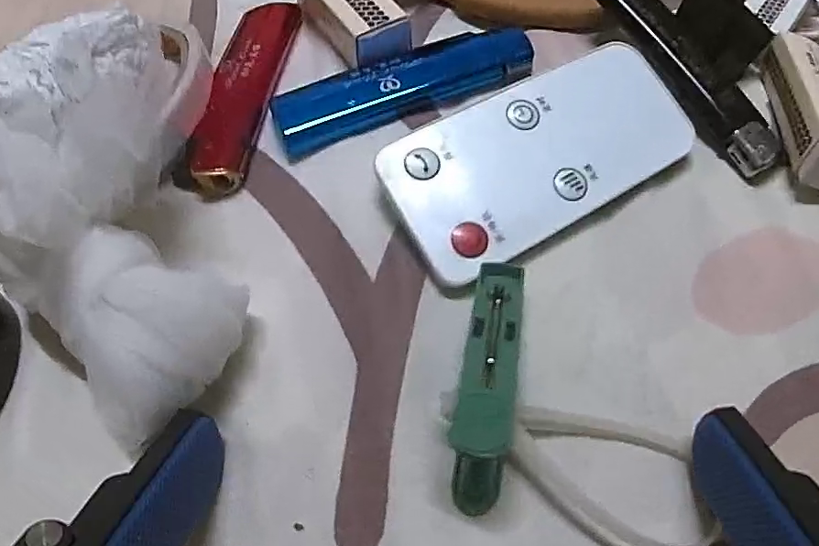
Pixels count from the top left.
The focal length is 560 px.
The remote control remains still. In the picture, must the small box at pixel column 343, row 4 travel down or up to get to it?
Down.
Toward which side of the frame must the remote control be moved to get to the small box at pixel column 343, row 4? Say left or right.
Left.
Is the remote control too wide to be grasped by fingers that can open only to 0.02 metres?
Yes.
